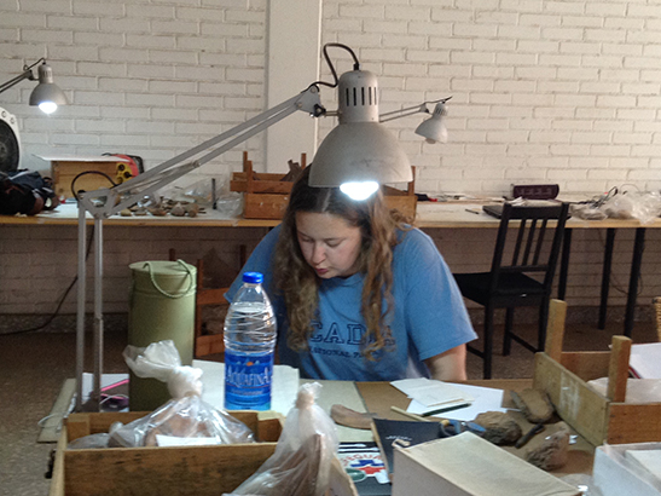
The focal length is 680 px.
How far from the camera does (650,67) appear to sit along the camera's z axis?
15.1 feet

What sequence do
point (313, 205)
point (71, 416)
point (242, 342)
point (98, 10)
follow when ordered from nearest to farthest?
point (71, 416) < point (242, 342) < point (313, 205) < point (98, 10)

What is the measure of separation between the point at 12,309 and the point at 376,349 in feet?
10.3

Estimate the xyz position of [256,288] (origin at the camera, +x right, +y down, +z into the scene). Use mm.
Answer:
(-163, 89, 1509)

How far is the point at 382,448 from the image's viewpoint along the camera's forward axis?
48.2 inches

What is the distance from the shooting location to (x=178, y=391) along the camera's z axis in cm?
114

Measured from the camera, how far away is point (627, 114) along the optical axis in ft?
15.2

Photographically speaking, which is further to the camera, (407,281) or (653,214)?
(653,214)

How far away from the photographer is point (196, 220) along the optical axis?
11.4ft

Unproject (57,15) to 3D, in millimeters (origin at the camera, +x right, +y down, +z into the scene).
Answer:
(-1555, -1324, 3866)

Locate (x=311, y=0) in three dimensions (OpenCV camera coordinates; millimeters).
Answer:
(-116, -1480, 4096)

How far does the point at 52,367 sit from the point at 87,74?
1.68 metres

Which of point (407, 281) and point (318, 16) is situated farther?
point (318, 16)

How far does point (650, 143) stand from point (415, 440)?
4142mm

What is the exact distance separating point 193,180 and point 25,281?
1.18 metres

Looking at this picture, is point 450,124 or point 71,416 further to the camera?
point 450,124

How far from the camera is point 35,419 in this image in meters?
2.96

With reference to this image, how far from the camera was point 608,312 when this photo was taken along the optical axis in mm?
4826

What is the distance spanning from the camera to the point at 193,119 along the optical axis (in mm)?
4126

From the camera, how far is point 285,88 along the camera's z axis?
4160mm

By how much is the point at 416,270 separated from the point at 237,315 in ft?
1.86

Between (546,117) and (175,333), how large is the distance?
3759 mm

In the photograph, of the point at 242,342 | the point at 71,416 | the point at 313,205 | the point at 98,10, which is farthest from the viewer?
the point at 98,10
